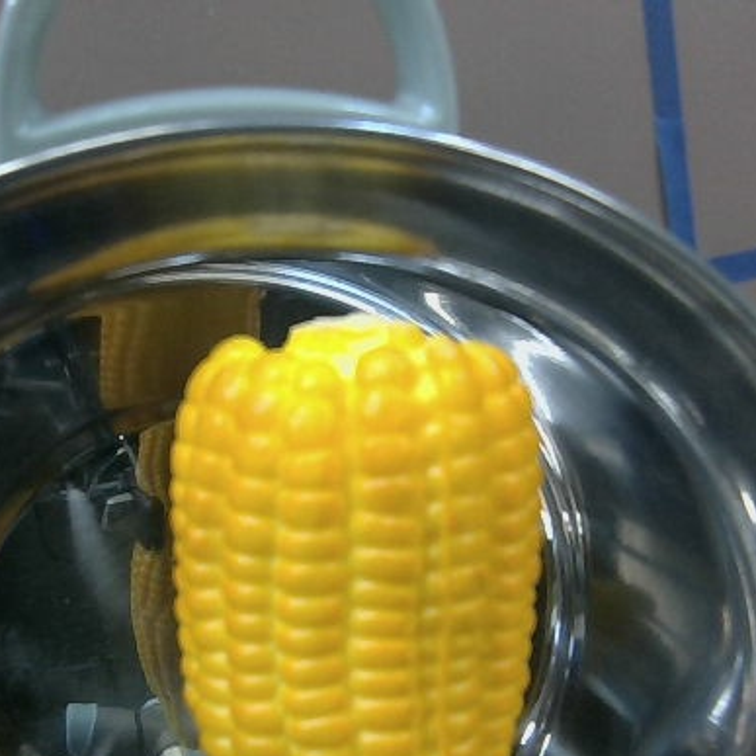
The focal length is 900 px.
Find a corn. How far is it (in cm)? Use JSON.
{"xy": [354, 487], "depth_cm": 11.1}
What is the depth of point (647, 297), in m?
0.148
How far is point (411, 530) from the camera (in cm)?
11.3
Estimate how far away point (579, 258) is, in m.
0.146
